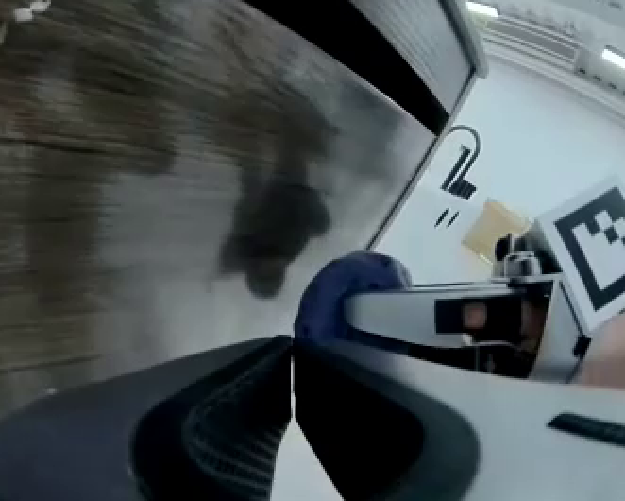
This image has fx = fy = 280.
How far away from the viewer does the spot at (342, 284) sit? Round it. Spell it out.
Nineteen centimetres

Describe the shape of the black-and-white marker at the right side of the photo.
The marker is square, with a blocky pattern inside a thick black border.

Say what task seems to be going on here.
Unclear; a gripper is being moved around indoors

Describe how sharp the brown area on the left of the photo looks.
Blurry, with streaks of motion blur

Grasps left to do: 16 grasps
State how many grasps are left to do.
There are 16 grasps left to do.

